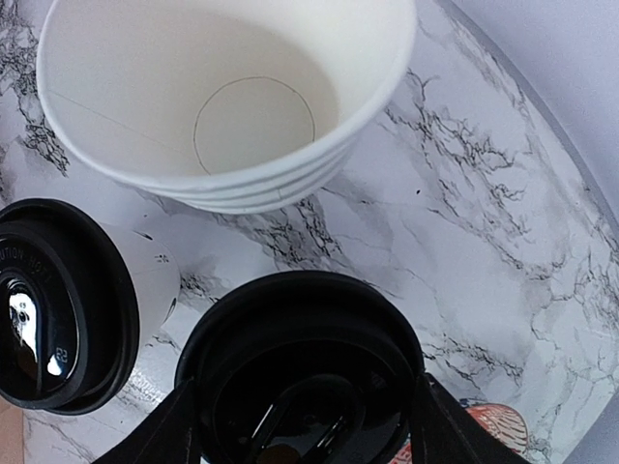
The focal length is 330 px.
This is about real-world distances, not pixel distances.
What is the direct line distance between pixel (427,381) and pixel (314,427)?
0.036 meters
Depth estimate for pixel (427,381), please.
0.085 meters
nearer the camera? pixel (172,134) or pixel (65,340)
Pixel (65,340)
Guess how far pixel (314,427) is from the lens.
0.089 meters
